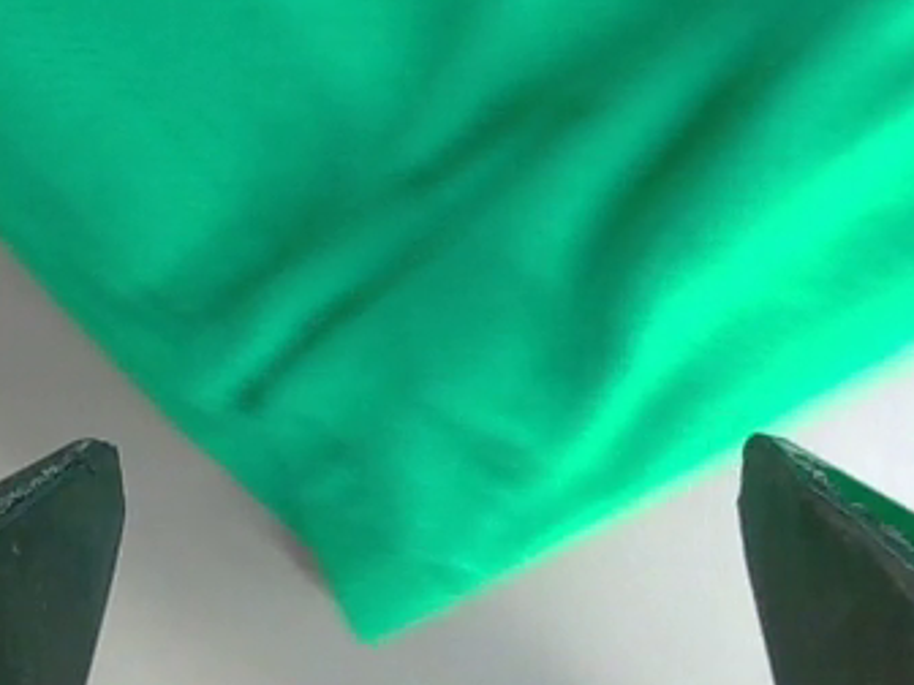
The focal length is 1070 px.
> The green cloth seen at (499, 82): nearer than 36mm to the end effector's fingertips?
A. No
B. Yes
A. No
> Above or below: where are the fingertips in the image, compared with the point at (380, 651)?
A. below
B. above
B. above
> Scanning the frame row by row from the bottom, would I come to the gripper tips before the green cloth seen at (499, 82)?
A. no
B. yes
B. yes
